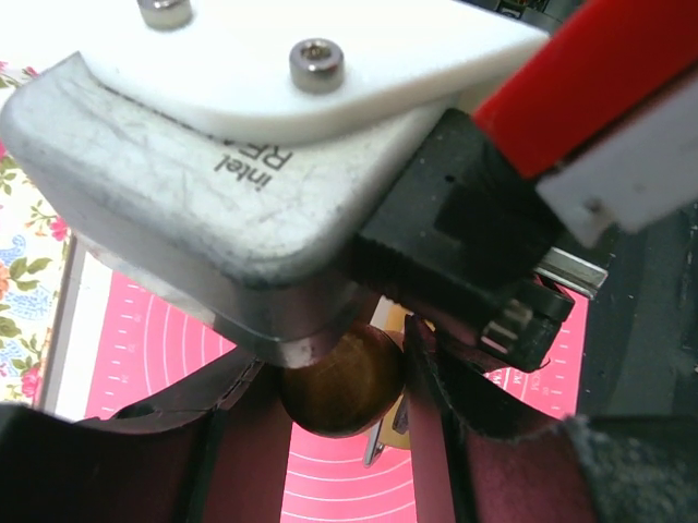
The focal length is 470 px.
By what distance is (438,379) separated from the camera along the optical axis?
88 millimetres

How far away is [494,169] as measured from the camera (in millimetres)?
44

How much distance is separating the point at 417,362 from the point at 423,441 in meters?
0.021

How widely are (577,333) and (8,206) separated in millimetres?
373

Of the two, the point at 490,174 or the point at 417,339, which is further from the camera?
the point at 417,339

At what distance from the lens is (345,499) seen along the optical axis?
28.8cm

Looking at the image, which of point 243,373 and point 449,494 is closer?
point 449,494

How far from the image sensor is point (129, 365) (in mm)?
300

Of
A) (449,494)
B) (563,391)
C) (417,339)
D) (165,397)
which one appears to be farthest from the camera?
(563,391)

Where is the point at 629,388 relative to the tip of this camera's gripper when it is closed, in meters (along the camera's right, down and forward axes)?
(0.176, 0.061, 0.137)

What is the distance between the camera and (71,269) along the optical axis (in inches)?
12.04

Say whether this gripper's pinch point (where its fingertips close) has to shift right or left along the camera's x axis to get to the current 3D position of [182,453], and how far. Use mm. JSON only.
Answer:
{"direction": "left", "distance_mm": 20}

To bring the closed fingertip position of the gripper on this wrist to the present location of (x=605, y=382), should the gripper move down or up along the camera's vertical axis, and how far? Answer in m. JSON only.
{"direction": "down", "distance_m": 0.058}

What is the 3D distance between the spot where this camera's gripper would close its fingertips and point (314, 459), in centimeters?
17.7

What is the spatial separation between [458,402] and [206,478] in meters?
0.040

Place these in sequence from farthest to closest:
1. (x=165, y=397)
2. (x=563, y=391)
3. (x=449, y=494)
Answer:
(x=563, y=391), (x=165, y=397), (x=449, y=494)

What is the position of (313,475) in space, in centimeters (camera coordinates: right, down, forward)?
(-2.2, 13.2, 29.0)

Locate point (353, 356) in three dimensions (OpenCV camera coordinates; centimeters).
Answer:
(0.1, 2.2, 11.0)

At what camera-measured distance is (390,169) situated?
4.7cm

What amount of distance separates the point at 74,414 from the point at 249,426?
0.273 meters

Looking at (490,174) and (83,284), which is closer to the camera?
(490,174)

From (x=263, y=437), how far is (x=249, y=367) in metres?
0.014

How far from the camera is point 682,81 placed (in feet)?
0.109

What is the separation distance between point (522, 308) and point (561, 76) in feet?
0.201

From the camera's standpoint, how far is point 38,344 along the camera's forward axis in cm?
30.0

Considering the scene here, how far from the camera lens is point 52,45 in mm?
322

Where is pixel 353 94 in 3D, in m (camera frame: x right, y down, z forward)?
(0.001, -0.016, 0.046)
